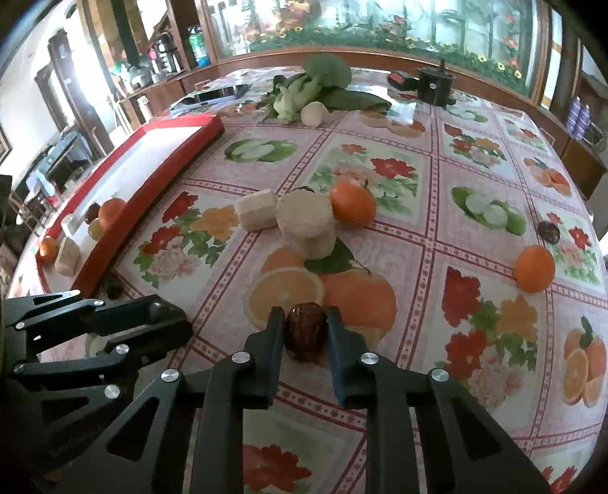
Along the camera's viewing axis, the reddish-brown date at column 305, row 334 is 10.9 cm out.
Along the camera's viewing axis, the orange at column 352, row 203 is 13.9 cm out.
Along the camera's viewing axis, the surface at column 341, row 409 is 10.0 cm out.
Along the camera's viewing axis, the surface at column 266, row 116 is 28.3 cm out.
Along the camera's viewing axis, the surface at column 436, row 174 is 18.8 cm out.
